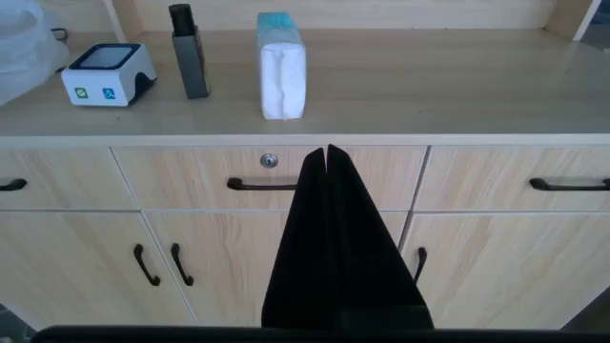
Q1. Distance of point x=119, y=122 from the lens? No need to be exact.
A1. Depth: 16 inches.

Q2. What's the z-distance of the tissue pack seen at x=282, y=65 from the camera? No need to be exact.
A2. About 14 inches.

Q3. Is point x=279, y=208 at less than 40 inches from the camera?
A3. Yes.

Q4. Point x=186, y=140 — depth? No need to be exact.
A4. Looks like 15 inches.

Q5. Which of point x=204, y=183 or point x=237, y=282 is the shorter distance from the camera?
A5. It's point x=204, y=183.

